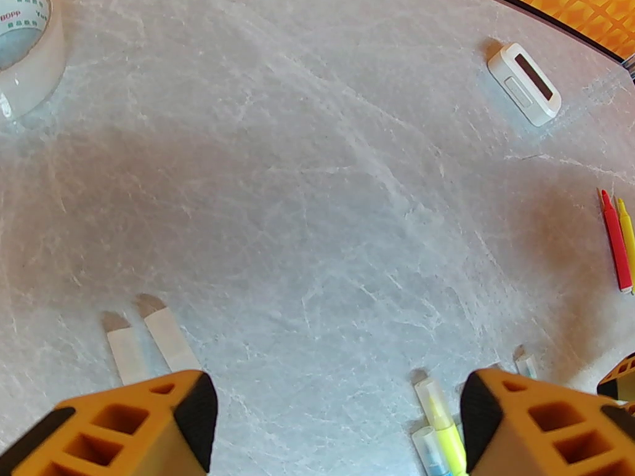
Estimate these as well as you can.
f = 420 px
[request] Between the pen cap located at 427,390 and the tape roll located at 14,4, which sits closer to the tool tip?
[reply] the pen cap
